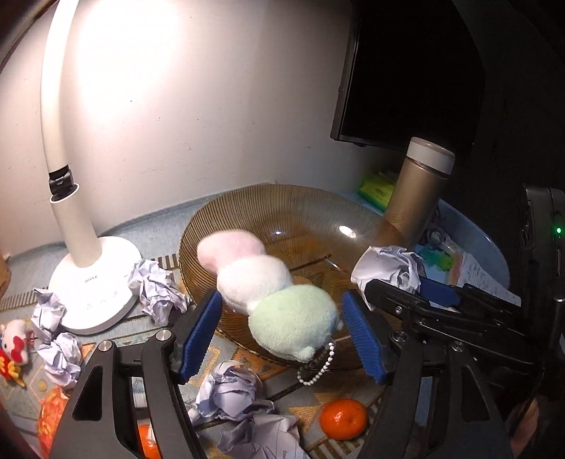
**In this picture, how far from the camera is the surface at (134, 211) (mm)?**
281 mm.

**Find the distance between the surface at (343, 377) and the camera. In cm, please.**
17.3 cm.

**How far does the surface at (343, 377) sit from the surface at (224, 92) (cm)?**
37.8 cm.

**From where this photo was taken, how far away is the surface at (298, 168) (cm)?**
40.4 cm.

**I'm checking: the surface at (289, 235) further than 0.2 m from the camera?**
Yes.

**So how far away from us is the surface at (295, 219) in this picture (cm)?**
33.0 cm.

